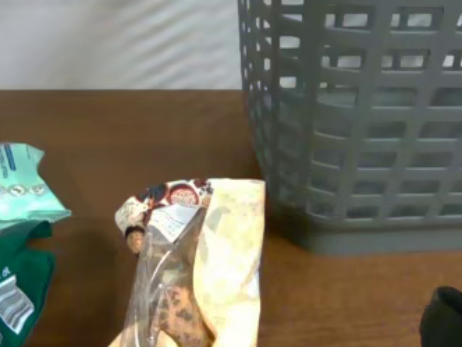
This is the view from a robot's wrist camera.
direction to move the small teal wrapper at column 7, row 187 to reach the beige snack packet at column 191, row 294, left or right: right
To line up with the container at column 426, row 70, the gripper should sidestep right.
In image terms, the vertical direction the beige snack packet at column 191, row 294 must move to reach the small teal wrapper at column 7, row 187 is up.
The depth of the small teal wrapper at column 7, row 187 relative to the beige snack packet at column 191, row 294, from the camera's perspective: farther.
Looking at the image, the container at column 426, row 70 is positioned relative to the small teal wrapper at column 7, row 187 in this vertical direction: up.
